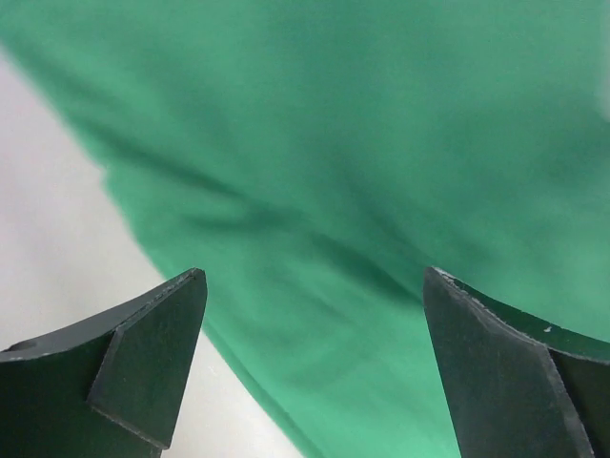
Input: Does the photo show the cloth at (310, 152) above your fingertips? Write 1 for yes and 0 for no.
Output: 1
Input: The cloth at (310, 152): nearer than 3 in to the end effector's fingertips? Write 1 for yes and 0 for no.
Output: 1
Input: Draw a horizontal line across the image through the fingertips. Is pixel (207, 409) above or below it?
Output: below
